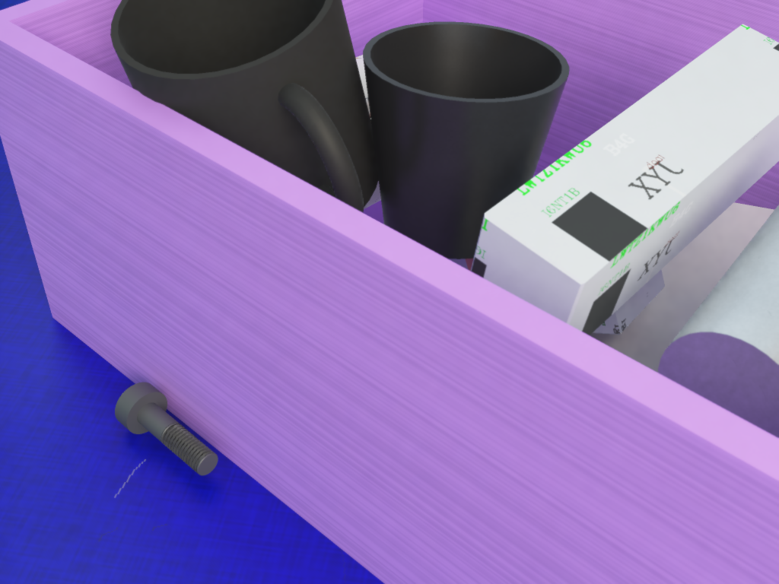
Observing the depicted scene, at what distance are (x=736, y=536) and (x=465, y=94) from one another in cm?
24.7

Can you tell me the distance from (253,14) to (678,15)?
226 mm

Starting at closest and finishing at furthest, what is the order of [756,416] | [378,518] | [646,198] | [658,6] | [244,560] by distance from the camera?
[756,416] < [646,198] < [378,518] < [244,560] < [658,6]

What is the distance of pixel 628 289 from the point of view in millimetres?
362

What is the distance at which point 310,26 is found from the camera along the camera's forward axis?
0.36m

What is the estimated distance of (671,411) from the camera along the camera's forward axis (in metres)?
0.25

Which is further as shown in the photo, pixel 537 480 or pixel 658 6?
pixel 658 6

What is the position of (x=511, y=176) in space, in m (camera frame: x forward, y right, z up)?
(0.393, 0.049, 0.046)

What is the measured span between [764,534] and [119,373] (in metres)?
0.35

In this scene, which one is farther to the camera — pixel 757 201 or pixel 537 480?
pixel 757 201

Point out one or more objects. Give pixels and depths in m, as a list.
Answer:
- mug [260,85]: 0.360 m
- bolt [154,419]: 0.456 m

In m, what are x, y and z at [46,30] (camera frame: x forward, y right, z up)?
(0.444, -0.154, 0.118)

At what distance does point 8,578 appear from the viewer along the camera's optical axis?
0.41 m

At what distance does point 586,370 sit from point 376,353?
0.287ft

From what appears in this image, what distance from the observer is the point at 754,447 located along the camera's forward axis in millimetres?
241

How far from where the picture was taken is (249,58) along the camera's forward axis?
453 mm

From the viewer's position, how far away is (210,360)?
0.42 meters

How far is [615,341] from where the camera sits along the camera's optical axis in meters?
0.42
